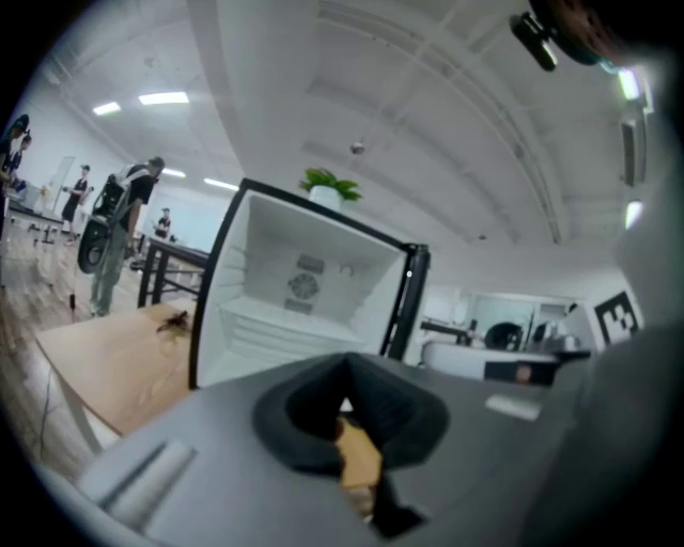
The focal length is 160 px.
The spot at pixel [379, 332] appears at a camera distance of 0.35 m.
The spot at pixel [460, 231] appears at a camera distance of 3.66 m.
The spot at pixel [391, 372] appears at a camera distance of 0.08 m.
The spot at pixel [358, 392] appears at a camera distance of 0.09 m.
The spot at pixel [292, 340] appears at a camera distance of 0.47 m.
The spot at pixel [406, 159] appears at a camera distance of 2.32 m.
